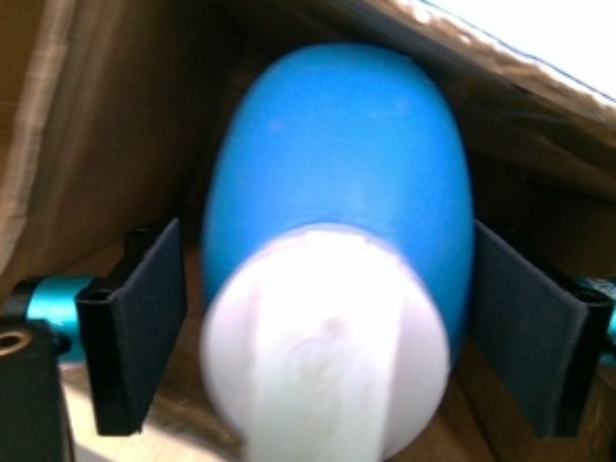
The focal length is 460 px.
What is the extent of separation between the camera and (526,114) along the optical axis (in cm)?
10.0

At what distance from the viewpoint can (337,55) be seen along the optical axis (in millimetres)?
90

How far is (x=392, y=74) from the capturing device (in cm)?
8.7

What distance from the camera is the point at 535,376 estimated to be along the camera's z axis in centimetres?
7.8

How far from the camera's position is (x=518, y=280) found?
3.25 inches

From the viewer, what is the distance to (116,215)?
15.4cm

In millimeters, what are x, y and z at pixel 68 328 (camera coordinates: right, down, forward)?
(-40, 16, 73)

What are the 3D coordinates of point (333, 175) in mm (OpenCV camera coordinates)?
(4, -9, 76)

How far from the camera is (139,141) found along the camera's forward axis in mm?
147

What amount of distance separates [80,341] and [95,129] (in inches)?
2.49

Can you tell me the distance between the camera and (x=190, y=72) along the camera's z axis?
0.552 feet

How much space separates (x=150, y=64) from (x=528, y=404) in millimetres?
125

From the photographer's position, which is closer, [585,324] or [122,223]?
[585,324]

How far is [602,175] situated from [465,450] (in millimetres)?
93

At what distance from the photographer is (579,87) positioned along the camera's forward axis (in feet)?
0.255

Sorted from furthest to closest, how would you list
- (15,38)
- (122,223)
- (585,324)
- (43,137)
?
(15,38), (122,223), (43,137), (585,324)

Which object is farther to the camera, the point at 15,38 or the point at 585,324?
the point at 15,38

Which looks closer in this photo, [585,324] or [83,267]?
[585,324]

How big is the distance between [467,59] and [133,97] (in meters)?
0.090

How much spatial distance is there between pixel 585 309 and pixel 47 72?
0.102m

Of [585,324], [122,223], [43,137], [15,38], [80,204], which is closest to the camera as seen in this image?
[585,324]

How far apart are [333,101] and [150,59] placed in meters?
0.073

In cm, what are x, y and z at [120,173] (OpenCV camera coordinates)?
(-6.0, -1.8, 14.3)
